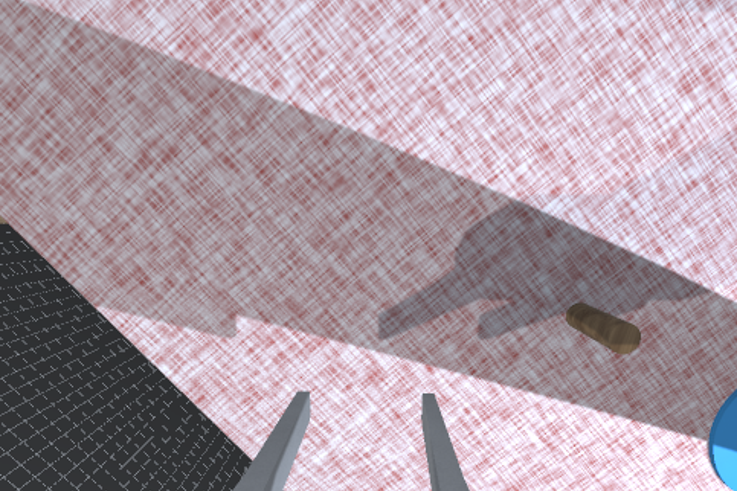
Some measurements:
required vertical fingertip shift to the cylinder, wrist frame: up by 2.8 cm
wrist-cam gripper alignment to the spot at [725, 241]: right by 22.4 cm, up by 7.2 cm
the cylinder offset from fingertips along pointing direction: 3.1 cm
